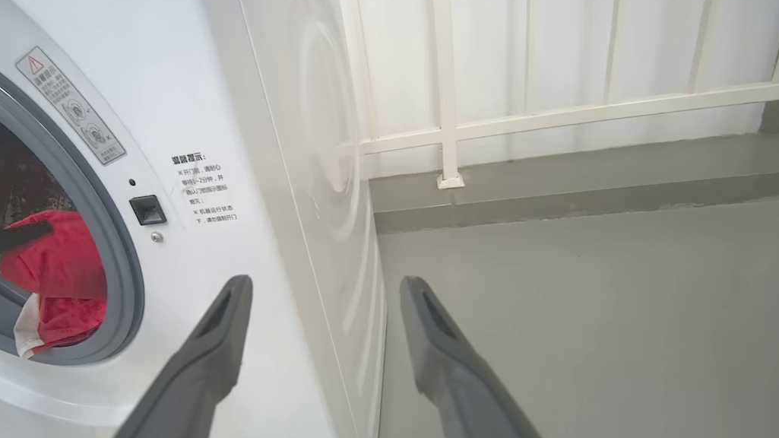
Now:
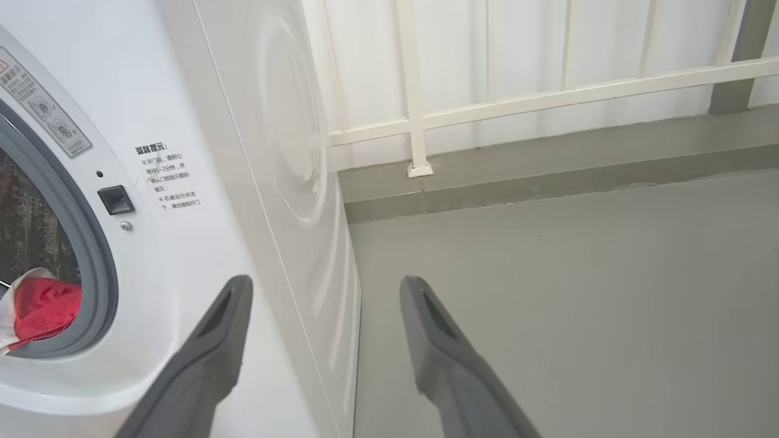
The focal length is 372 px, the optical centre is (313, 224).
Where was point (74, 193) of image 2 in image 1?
[104, 200]
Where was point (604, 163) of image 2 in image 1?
[647, 180]
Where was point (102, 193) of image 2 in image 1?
[133, 202]
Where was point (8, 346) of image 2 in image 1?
[32, 349]
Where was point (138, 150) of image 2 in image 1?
[175, 160]
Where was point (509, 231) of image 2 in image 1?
[544, 249]
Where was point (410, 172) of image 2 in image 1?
[440, 183]
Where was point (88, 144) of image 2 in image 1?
[122, 151]
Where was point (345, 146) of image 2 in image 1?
[374, 155]
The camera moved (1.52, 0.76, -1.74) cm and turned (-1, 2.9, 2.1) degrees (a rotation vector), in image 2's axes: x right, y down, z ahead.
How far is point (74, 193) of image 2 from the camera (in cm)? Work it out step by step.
In image 1: (104, 200)
Lens distortion: small
With the camera's turn undone = (104, 200) rotated by (1, -2.9, -2.1) degrees = (77, 201)
Parallax in y = 201 − 193 = 8 px, too small to triangulate
Depth by eye ≈ 28.1 cm
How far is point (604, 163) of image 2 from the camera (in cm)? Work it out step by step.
In image 1: (647, 180)
Lens distortion: too large to triangulate
Depth by eye ≈ 87.4 cm
